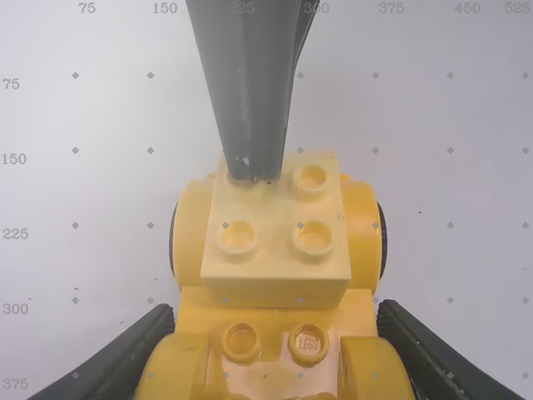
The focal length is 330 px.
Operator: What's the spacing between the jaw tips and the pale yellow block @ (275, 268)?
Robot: 0.035 m
